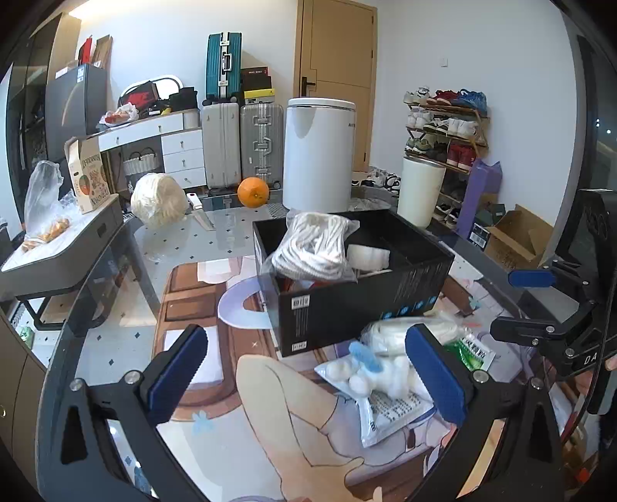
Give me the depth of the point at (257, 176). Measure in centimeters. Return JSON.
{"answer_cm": 186}

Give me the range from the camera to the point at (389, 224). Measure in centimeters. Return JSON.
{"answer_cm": 29}

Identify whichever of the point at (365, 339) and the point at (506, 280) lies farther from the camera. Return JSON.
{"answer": "point at (506, 280)"}

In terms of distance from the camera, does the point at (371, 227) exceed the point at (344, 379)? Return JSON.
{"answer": true}

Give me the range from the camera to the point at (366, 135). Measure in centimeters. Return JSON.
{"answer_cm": 242}

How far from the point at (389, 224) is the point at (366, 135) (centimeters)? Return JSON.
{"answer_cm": 259}

